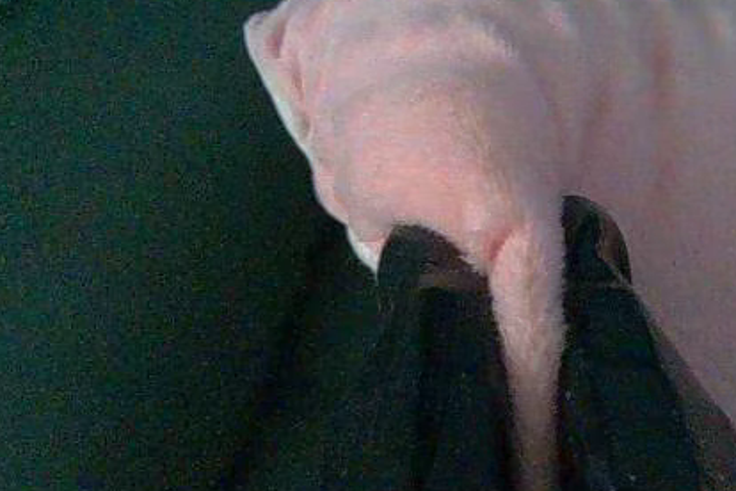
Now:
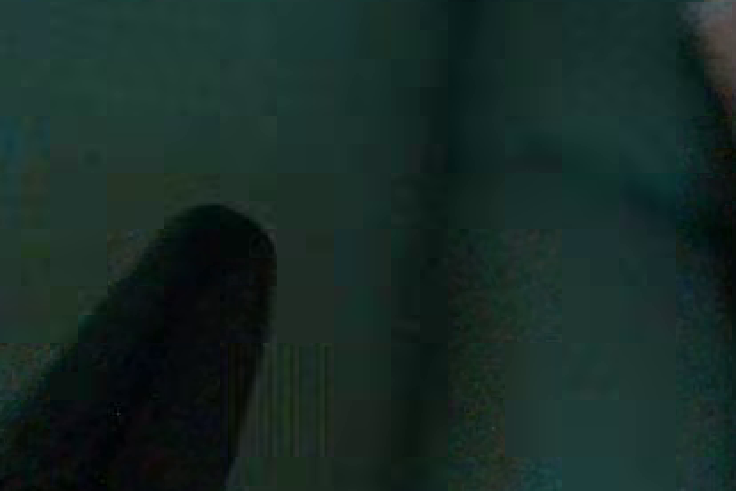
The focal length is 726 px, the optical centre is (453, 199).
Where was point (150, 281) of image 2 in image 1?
on the gripper
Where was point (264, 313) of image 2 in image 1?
on the gripper
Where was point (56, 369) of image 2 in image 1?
on the gripper
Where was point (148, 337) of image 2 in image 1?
on the gripper
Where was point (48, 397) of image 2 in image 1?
on the gripper
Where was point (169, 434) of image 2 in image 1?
on the gripper
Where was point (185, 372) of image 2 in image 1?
on the gripper
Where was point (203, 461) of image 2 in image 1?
on the gripper
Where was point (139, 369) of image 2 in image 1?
on the gripper
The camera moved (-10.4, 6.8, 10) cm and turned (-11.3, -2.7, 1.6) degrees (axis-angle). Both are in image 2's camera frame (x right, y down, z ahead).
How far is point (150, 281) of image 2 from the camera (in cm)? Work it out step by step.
Match in image 1: it moves with the camera, so can't triangulate
Estimated depth: about 7.6 cm
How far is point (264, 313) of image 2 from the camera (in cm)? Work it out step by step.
Match in image 1: it moves with the camera, so can't triangulate
Estimated depth: about 9.8 cm
